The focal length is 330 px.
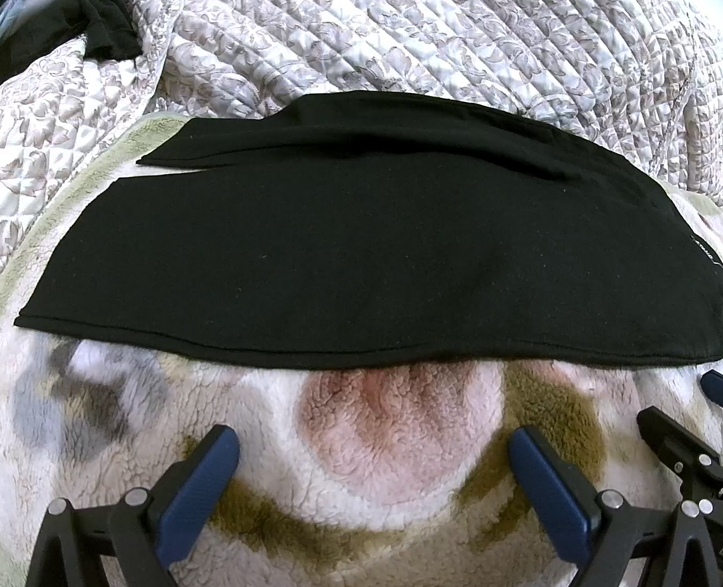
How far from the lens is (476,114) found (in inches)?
13.38

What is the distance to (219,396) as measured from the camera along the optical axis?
0.373 ft

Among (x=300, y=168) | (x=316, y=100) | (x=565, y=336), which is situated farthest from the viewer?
(x=316, y=100)

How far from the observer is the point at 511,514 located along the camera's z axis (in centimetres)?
8.2

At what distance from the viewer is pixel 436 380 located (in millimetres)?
119

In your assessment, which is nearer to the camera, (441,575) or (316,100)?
(441,575)

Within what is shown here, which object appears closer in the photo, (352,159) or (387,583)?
(387,583)

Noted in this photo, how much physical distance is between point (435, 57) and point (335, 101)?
0.452ft

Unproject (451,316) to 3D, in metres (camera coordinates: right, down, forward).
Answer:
(0.038, 0.009, 0.133)

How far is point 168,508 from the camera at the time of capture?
5.6cm

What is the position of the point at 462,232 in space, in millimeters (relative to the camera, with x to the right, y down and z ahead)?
(56, -35, 175)

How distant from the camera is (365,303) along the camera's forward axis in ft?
0.455

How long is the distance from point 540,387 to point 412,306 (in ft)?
0.208

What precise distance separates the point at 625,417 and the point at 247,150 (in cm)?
31.0

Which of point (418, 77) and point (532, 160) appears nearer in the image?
point (532, 160)

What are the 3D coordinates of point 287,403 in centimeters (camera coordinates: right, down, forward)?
(-2.7, 4.0, 11.4)

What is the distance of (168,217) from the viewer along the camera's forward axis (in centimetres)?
17.9

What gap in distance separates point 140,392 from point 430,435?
11.4cm

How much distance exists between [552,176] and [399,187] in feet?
0.520

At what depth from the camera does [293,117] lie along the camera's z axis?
31.3 cm

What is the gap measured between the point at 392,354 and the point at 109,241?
0.184 m

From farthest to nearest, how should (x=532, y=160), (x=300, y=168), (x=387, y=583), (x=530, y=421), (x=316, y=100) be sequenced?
(x=316, y=100)
(x=532, y=160)
(x=300, y=168)
(x=530, y=421)
(x=387, y=583)

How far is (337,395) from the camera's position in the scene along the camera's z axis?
11.5 cm
